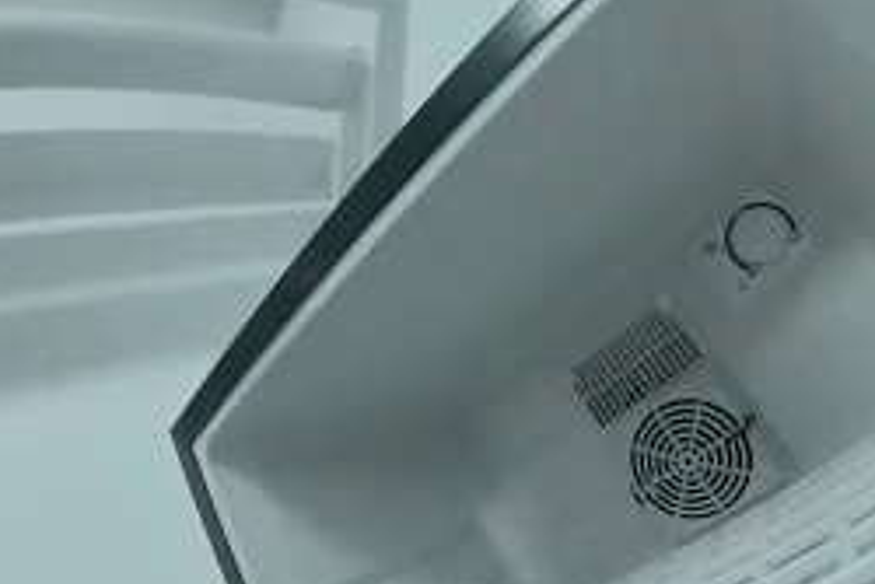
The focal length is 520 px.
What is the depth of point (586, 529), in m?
0.380
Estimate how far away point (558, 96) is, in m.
0.186
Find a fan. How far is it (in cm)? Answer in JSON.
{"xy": [694, 466], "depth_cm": 33.7}
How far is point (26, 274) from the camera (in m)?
0.733
